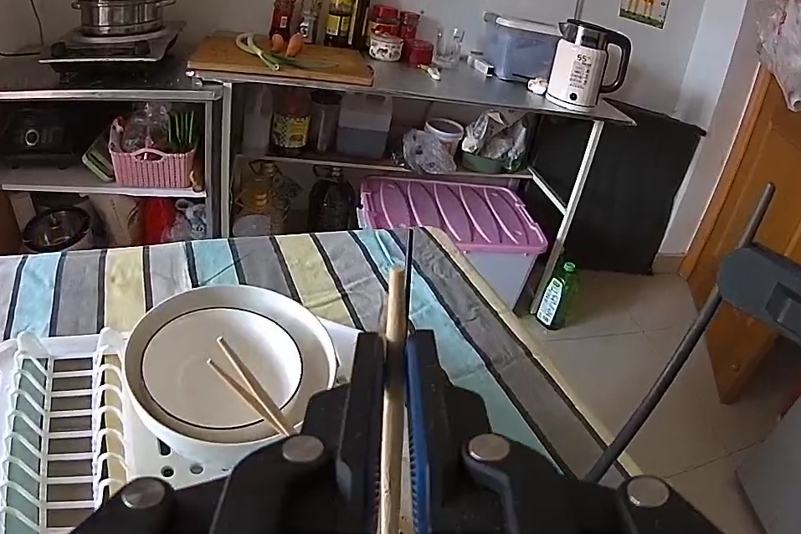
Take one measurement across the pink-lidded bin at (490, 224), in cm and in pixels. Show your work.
Physical span ≈ 56.3 cm
Opposite edges: (376, 175), (533, 261)
Span in pixels = √((533 − 376)² + (261 − 175)²) = 179 px
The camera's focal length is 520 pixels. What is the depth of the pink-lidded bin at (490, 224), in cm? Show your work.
Distance = focal length × physical span ÷ span in pixels = 520 × 56.3 ÷ 179 = 163.6 cm
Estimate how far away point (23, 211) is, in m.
1.264
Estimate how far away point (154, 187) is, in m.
1.179
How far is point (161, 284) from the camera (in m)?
0.494
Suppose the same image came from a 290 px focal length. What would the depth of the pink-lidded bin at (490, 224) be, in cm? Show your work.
Distance = focal length × physical span ÷ span in pixels = 290 × 56.3 ÷ 179 = 91.2 cm
